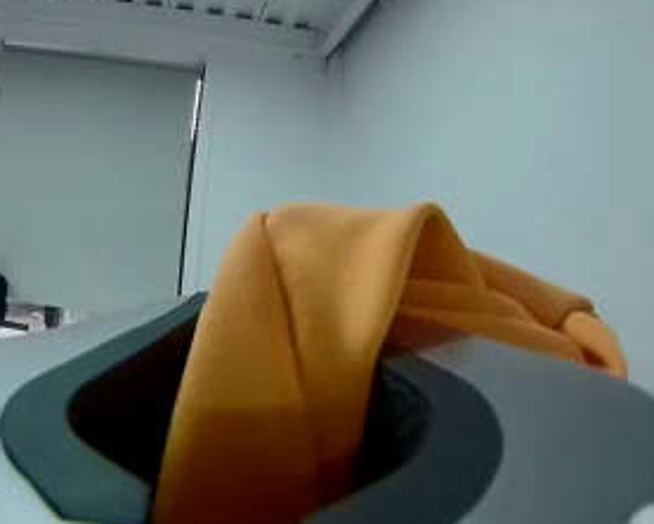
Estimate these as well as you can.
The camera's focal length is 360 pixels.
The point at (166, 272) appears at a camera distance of 2.3 m.
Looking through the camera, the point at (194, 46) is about 2.1 m away.
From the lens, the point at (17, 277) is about 2.0 m away.
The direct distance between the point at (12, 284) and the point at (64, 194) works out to 0.7 m.
